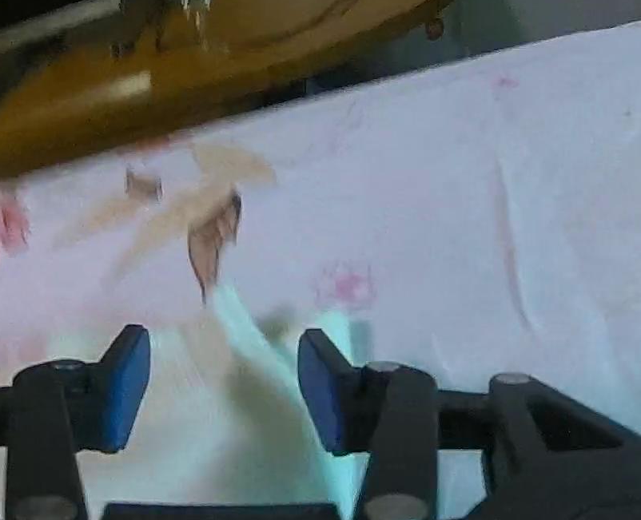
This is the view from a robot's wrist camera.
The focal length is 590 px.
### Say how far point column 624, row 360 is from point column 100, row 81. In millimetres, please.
I'd say 654 mm.

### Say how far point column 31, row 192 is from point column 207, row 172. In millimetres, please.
I'd say 125 mm.

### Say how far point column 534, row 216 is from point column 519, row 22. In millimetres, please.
I'd say 943 mm.

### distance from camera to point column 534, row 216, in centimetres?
Around 26.0 cm.

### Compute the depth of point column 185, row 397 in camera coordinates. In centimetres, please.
22.0 cm from the camera.

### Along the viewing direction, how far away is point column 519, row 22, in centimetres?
It's roughly 104.6 cm from the lens.

